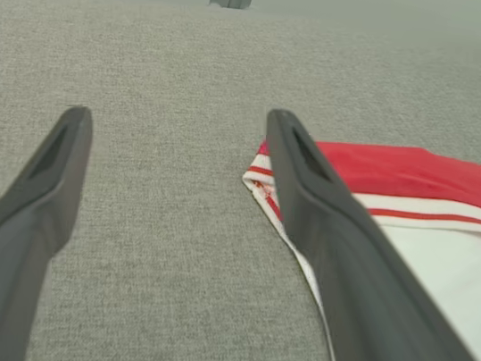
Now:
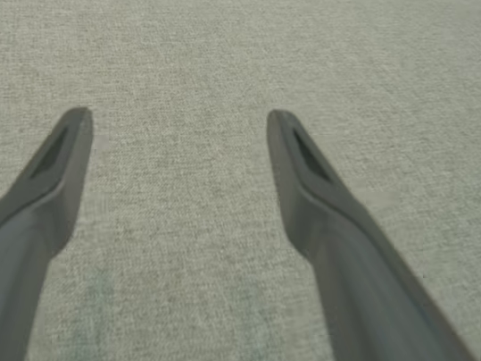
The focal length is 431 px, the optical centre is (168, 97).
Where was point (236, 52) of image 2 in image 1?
[283, 93]
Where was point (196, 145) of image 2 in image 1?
[252, 159]
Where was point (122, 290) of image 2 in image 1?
[202, 245]
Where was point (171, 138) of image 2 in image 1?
[234, 152]
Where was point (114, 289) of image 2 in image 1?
[196, 243]
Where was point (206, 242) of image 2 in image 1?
[257, 223]
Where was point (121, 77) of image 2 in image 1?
[198, 104]
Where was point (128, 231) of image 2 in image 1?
[205, 210]
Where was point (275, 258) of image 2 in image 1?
hidden
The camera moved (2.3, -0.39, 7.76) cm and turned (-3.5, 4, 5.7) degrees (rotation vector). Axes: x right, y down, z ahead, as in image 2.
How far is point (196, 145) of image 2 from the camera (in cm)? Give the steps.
Match in image 1: (252, 159)
Lens distortion: small
With the camera's turn undone = (252, 159) rotated by (3.5, -4, -5.7) degrees = (225, 125)
Parallax in x = 225 − 196 = 29 px
Pixels from centre = 225 − 168 = 57 px
Depth = (focal length × move right − pixels from centre × move ahead) / parallax = (431 × 2.3 − 57 × 7.76) / 29 = (991.3 − 442.32) / 29 = 548.98 / 29 = 18.9 cm
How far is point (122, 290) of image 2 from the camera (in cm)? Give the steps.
Match in image 1: (202, 245)
Lens distortion: small
With the camera's turn undone = (202, 245) rotated by (3.5, -4, -5.7) degrees = (184, 213)
Parallax in y = 213 − 290 = -77 px
Pixels from centre = 213 − 97 = 116 px
Depth = (focal length × move down − pixels from centre × move ahead) / parallax = (431 × (-0.39) − 116 × 7.76) / (-77) = (-168.09 − 900.16) / (-77) = -1068.25 / (-77) = 13.9 cm
